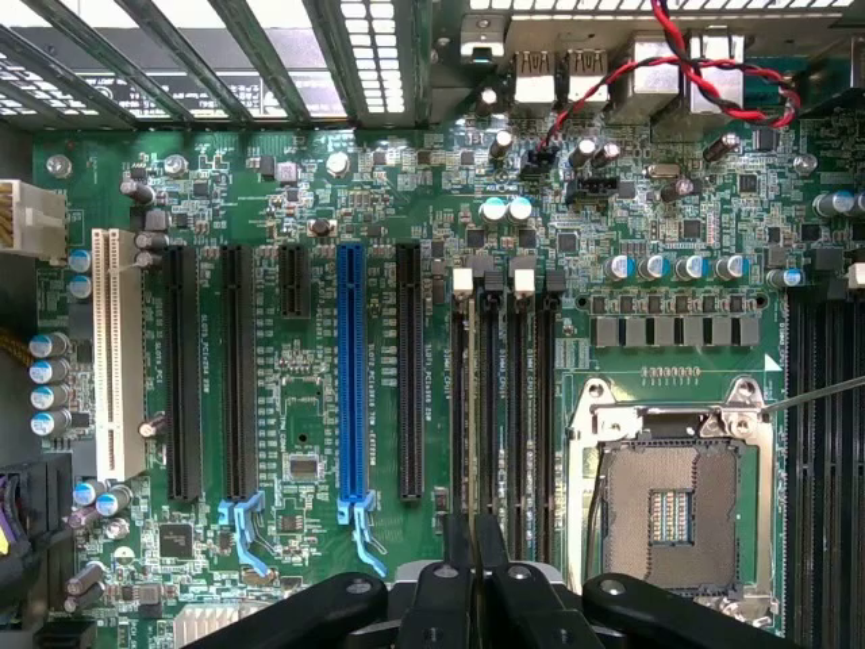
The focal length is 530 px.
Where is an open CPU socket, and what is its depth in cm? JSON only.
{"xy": [671, 509], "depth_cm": 19.5}
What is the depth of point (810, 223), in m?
0.195
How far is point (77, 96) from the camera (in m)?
0.165
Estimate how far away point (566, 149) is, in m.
0.193
